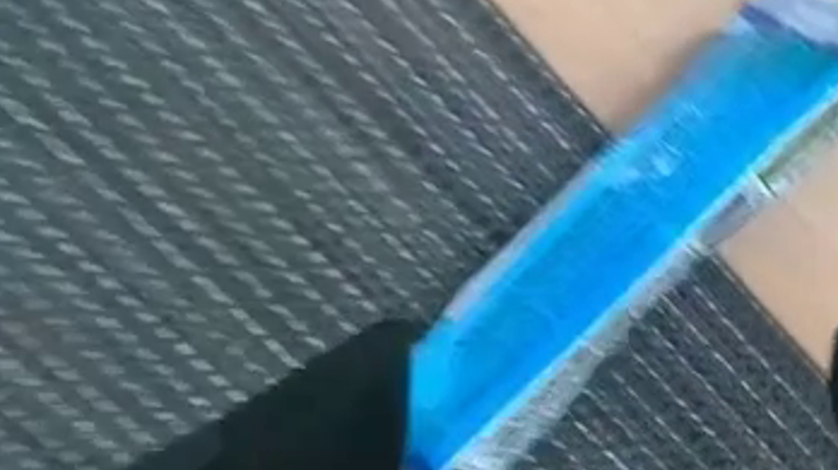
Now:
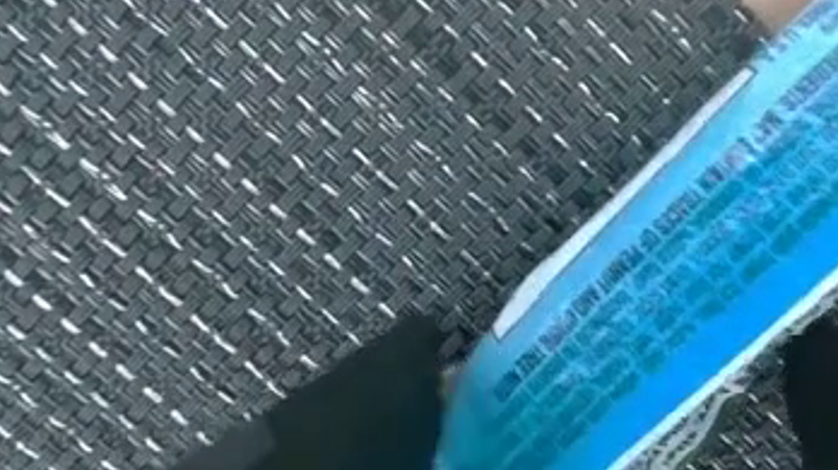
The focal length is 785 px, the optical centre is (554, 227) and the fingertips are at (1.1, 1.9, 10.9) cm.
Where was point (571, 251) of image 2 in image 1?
[493, 269]
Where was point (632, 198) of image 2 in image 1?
[531, 237]
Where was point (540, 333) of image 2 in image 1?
[476, 317]
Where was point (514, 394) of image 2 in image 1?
[460, 353]
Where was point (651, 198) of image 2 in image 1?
[544, 238]
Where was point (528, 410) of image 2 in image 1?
[469, 366]
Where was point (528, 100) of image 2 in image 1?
[466, 173]
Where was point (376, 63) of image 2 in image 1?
[369, 148]
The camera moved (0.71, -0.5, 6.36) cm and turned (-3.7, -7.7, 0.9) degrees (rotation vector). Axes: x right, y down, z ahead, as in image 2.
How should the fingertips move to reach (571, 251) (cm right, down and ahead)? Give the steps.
Same point in image 1: (493, 269)
Lens distortion: small
Without the rotation = (493, 269) rotated by (3.7, 7.7, -0.9) degrees = (599, 218)
Disparity in y = 218 - 251 = -33 px
Pixels from centre = 218 - 227 = -9 px
Depth = (focal length * move down - pixels from centre * move ahead) / disparity = (785 * (-0.5) - (-9) * 6.36) / (-33) = (-392.5 - (-57.24)) / (-33) = -335.26 / (-33) = 10.2 cm
Right of the camera = (x - centre x) * depth / focal length = (571 - 554) * 10.2 / 785 = 0.2 cm
Down from the camera = (y - centre y) * depth / focal length = (251 - 227) * 10.2 / 785 = 0.3 cm
Offset = (right, down, depth) - fingertips = (0.2, 0.3, 10.2) - (1.1, 1.9, 10.9) = (-0.9, -1.6, -0.7) cm
Is that point where the fingertips would close? maybe
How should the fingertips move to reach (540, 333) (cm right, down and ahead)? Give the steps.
Same point in image 1: (476, 317)
Lens distortion: small
Without the rotation = (476, 317) rotated by (3.7, 7.7, -0.9) degrees = (583, 266)
Disparity in y = 266 - 333 = -67 px
Pixels from centre = 266 - 227 = 39 px
Depth = (focal length * move down - pixels from centre * move ahead) / disparity = (785 * (-0.5) - 39 * 6.36) / (-67) = (-392.5 - 248.04) / (-67) = -640.54 / (-67) = 9.6 cm
Right of the camera = (x - centre x) * depth / focal length = (540 - 554) * 9.6 / 785 = -0.2 cm
Down from the camera = (y - centre y) * depth / focal length = (333 - 227) * 9.6 / 785 = 1.3 cm
Offset = (right, down, depth) - fingertips = (-0.2, 1.3, 9.6) - (1.1, 1.9, 10.9) = (-1.3, -0.6, -1.3) cm
Is that point where the fingertips would close? yes
